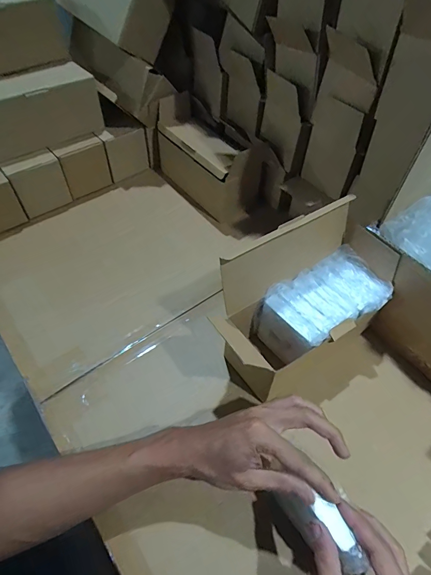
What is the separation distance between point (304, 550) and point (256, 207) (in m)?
0.56

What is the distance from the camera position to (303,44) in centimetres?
50.3

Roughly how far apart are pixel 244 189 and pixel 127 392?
39.1 cm

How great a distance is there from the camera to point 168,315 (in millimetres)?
552

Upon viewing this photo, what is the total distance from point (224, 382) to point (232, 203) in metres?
0.33

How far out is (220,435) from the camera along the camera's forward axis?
0.34 m

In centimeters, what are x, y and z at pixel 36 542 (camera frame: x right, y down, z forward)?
(-17.0, 24.3, 33.6)

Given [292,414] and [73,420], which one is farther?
[73,420]

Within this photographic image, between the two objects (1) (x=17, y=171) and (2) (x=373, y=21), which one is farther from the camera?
(1) (x=17, y=171)

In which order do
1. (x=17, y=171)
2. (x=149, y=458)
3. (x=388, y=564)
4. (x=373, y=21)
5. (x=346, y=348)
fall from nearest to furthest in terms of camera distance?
(x=388, y=564) → (x=149, y=458) → (x=373, y=21) → (x=346, y=348) → (x=17, y=171)

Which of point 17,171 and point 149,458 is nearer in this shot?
point 149,458

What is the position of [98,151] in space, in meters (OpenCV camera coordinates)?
(-0.226, -0.262, 0.682)

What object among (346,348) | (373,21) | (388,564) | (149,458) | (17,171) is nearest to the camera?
(388,564)

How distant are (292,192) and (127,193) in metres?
0.33

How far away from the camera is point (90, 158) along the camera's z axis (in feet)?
2.22

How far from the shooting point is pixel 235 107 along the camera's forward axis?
0.70 meters

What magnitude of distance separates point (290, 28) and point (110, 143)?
375 mm

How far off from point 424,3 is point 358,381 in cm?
44.6

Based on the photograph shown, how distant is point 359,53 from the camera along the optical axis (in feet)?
1.45

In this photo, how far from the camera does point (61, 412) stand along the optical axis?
0.45 meters

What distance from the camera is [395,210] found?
0.45m

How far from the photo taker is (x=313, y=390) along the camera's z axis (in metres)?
0.48

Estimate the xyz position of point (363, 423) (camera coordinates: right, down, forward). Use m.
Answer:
(0.191, 0.175, 0.456)
